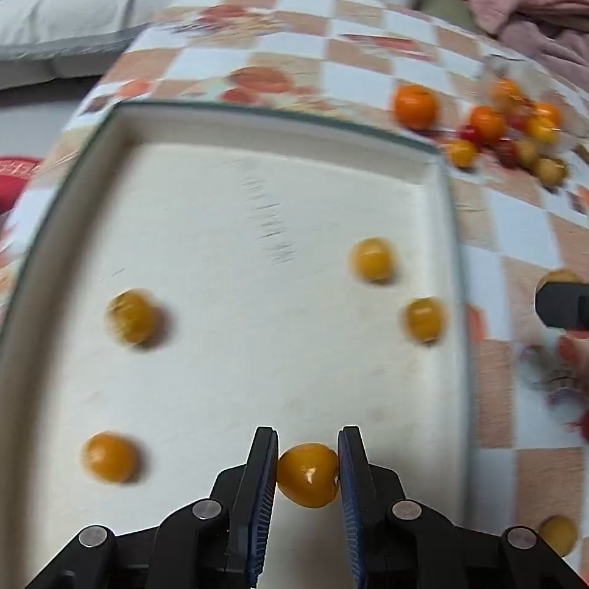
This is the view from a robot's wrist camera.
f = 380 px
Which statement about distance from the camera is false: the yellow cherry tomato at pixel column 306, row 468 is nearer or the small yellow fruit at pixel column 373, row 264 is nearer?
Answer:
the small yellow fruit is nearer
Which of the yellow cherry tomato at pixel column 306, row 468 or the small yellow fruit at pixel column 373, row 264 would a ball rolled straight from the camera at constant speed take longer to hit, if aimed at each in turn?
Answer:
the small yellow fruit
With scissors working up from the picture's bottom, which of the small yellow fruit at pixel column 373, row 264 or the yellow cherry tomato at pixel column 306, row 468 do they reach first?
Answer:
the yellow cherry tomato
